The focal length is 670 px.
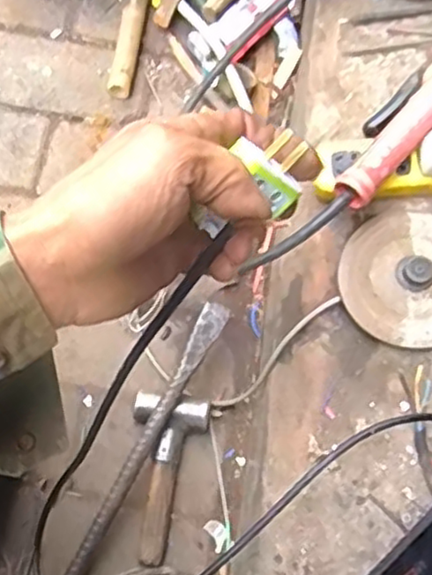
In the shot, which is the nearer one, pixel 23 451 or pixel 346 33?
pixel 23 451

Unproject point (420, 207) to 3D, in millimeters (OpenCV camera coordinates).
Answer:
(216, -83, 754)

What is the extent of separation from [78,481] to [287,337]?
1.032ft

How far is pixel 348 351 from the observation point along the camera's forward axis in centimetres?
71.7

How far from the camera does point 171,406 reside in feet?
2.572

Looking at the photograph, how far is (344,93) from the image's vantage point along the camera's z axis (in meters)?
0.810

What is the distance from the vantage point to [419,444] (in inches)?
26.57

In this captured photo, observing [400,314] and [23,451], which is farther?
[400,314]

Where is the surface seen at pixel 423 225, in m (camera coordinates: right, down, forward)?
(0.215, -0.063, 0.740)

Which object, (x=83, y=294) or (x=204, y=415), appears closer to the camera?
(x=83, y=294)

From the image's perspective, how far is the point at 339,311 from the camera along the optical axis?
0.736m

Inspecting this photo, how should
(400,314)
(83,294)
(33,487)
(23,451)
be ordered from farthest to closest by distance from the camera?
(33,487)
(400,314)
(23,451)
(83,294)

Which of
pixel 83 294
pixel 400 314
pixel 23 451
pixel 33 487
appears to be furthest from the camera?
pixel 33 487

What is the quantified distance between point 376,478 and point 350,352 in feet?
0.428

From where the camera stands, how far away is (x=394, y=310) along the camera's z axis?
705 mm

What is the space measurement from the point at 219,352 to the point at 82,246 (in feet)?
2.058

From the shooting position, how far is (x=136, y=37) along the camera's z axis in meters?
0.998

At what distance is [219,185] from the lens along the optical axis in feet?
0.914

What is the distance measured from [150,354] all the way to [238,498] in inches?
8.25

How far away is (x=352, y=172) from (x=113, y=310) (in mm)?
452

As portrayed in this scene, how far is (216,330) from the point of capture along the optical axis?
801 millimetres

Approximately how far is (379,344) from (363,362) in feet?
0.083

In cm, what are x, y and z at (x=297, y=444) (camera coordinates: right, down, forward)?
(8.1, 16.0, 68.2)
